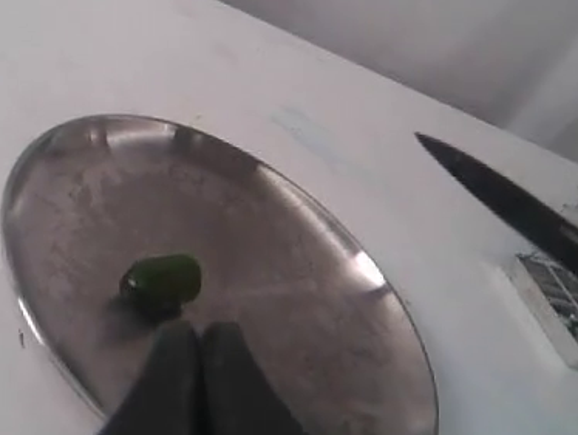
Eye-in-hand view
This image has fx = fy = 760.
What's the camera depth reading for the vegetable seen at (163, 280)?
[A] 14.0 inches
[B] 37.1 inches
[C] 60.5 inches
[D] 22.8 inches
[A] 14.0 inches

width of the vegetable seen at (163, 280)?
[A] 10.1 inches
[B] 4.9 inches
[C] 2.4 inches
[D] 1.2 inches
[D] 1.2 inches

